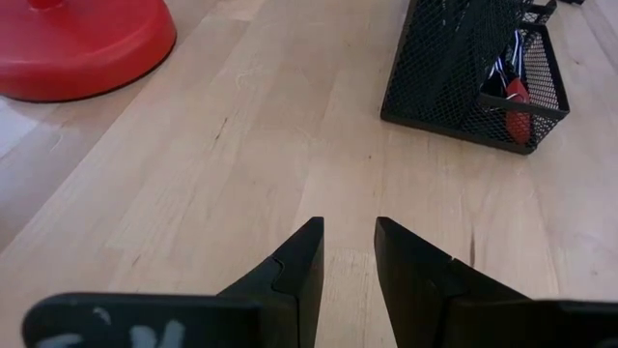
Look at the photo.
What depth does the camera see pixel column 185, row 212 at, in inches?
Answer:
7.0 inches
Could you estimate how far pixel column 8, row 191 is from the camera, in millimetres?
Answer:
179 millimetres
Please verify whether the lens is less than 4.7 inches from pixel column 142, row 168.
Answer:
nope
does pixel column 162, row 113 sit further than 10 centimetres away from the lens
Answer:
yep
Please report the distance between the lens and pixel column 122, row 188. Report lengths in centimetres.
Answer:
18.5 centimetres
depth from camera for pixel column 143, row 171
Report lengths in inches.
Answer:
7.6 inches
